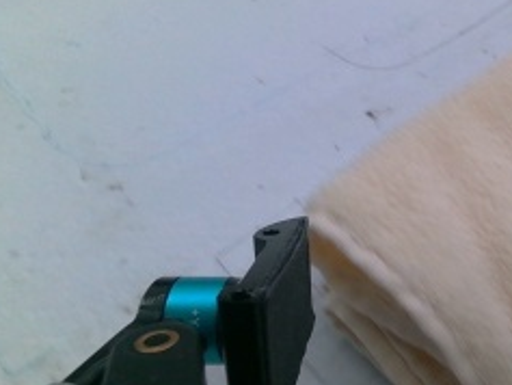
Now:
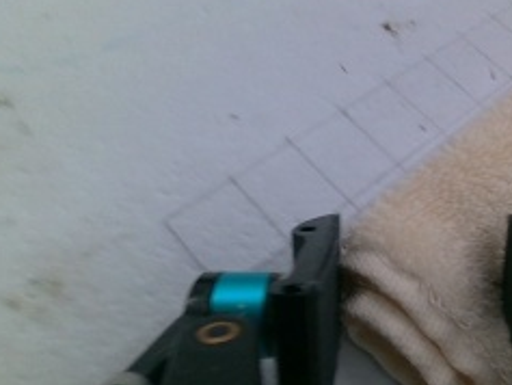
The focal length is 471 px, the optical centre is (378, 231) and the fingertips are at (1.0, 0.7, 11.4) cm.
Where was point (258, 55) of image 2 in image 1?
[277, 142]
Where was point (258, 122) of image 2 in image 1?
[276, 189]
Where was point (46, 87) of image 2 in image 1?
[142, 175]
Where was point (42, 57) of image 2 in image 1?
[139, 155]
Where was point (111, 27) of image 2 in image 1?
[181, 131]
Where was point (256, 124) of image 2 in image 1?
[274, 191]
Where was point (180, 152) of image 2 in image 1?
[225, 212]
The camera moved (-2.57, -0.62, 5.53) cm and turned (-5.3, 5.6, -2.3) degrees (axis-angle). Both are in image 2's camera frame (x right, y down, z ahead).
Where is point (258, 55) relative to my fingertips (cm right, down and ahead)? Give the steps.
In image 1: (277, 142)
Lens distortion: small
Corrected for the turn = (277, 142) rotated by (5.3, -5.6, 2.3) degrees = (229, 88)
Shift in y = 88 - 55 = 33 px
Pixels from centre = 88 - 231 = -143 px
Depth = (focal length * move down - pixels from centre * move ahead) / shift = (471 * (-0.62) - (-143) * 5.53) / 33 = (-292.02 - (-790.79)) / 33 = 498.77 / 33 = 15.1 cm
Right of the camera = (x - centre x) * depth / focal length = (258 - 378) * 15.1 / 471 = -3.8 cm
Down from the camera = (y - centre y) * depth / focal length = (55 - 231) * 15.1 / 471 = -5.6 cm
Offset = (right, down, depth) - fingertips = (-3.8, -5.6, 15.1) - (1.0, 0.7, 11.4) = (-4.8, -6.3, 3.7) cm
If I closed now, would that point be between the fingertips? no
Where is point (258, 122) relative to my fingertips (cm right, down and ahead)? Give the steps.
In image 1: (276, 189)
Lens distortion: small
Corrected for the turn = (276, 189) rotated by (5.3, -5.6, 2.3) degrees = (228, 138)
Shift in x = 228 - 258 = -30 px
Pixels from centre = 228 - 378 = -150 px
Depth = (focal length * move right - pixels from centre * move ahead) / shift = (471 * (-2.57) - (-150) * 5.53) / (-30) = (-1210.47 - (-829.5)) / (-30) = -380.97 / (-30) = 12.7 cm
Right of the camera = (x - centre x) * depth / focal length = (258 - 378) * 12.7 / 471 = -3.2 cm
Down from the camera = (y - centre y) * depth / focal length = (122 - 231) * 12.7 / 471 = -2.9 cm
Offset = (right, down, depth) - fingertips = (-3.2, -2.9, 12.7) - (1.0, 0.7, 11.4) = (-4.2, -3.6, 1.3) cm
If I closed now, would that point be between the fingertips? no
